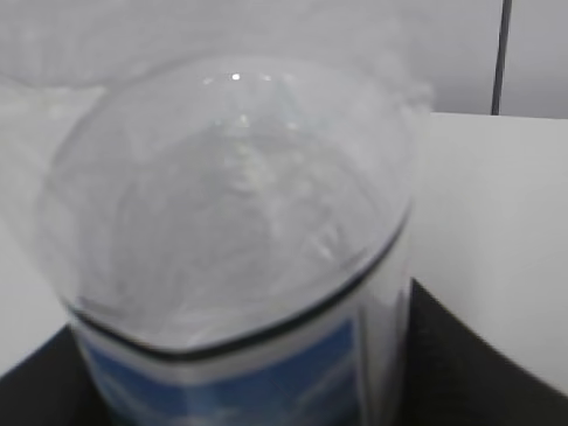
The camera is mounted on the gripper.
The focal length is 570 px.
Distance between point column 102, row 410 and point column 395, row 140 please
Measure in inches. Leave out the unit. 9.1
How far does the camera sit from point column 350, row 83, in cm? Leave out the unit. 31.7
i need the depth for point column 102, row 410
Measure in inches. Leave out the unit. 3.4
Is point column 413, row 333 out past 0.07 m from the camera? yes
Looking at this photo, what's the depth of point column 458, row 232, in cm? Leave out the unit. 24.4
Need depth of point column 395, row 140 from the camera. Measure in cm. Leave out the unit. 29.3
